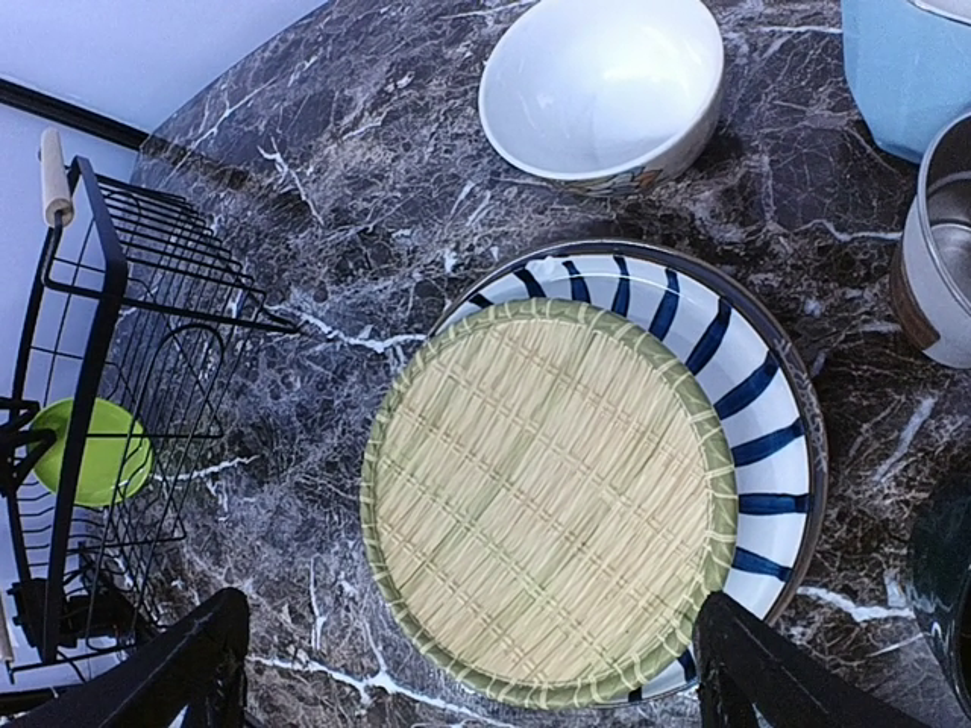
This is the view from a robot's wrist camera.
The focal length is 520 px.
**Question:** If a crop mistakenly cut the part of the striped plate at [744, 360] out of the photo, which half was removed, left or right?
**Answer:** right

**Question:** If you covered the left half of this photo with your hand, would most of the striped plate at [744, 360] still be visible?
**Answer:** yes

